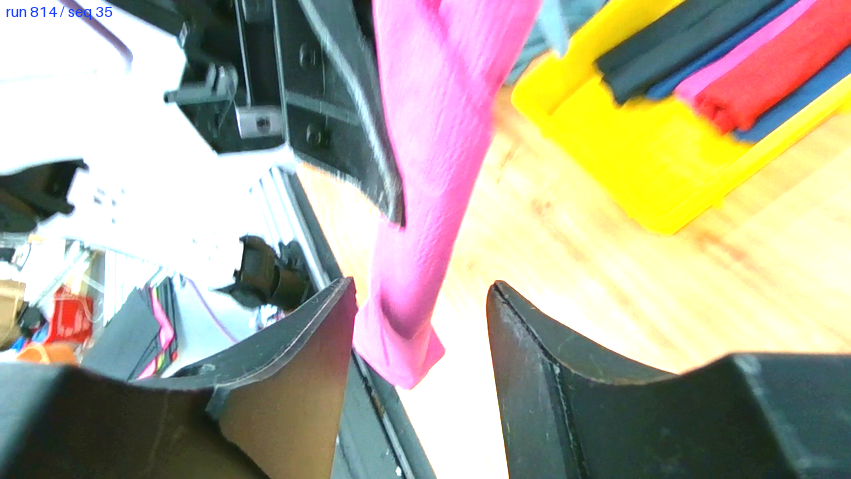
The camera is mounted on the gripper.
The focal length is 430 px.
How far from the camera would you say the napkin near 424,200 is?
12.6 centimetres

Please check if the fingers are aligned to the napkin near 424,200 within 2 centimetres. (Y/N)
N

